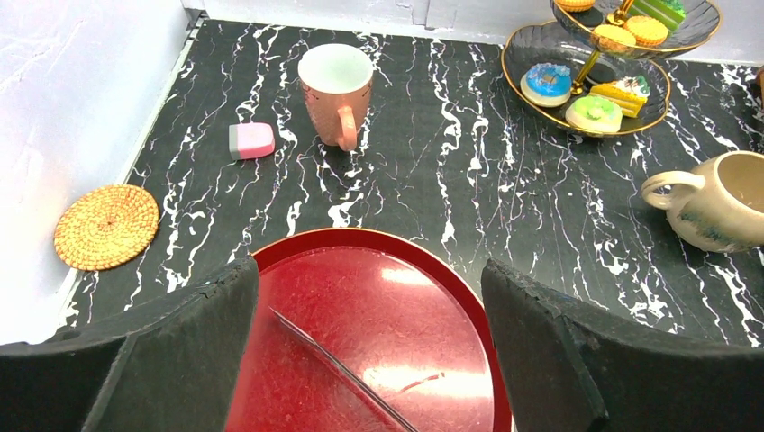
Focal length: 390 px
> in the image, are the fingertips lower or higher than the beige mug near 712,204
lower
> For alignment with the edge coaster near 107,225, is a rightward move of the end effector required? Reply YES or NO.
NO
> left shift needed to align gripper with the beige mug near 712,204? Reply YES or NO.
NO
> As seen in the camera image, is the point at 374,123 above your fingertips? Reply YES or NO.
YES
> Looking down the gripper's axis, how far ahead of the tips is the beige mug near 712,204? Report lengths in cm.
approx. 18 centimetres
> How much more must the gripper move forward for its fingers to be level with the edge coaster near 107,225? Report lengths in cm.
approx. 18 centimetres
